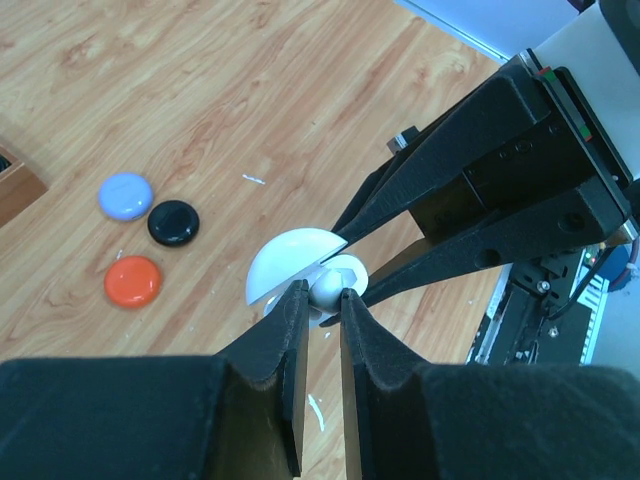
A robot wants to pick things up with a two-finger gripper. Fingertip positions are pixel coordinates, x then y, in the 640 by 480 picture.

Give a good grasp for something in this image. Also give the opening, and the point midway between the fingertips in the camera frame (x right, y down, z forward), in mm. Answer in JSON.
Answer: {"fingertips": [[105, 311], [166, 259]], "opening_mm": 71, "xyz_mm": [-178, 39, 366]}

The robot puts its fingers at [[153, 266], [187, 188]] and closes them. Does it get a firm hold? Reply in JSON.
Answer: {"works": false, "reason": "blocked"}

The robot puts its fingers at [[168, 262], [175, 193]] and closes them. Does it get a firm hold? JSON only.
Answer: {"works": true}

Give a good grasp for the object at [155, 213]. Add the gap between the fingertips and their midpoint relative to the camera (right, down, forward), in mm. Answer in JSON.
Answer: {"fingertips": [[140, 240], [208, 214]], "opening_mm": 70, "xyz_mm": [-152, -17, 393]}

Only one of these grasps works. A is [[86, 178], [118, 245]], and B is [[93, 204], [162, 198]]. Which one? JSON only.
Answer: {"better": "B", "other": "slips"}

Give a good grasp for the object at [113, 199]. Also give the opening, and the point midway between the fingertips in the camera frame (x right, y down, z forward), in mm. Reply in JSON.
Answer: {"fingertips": [[94, 217], [161, 185]], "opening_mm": 71, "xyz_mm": [-200, -43, 394]}

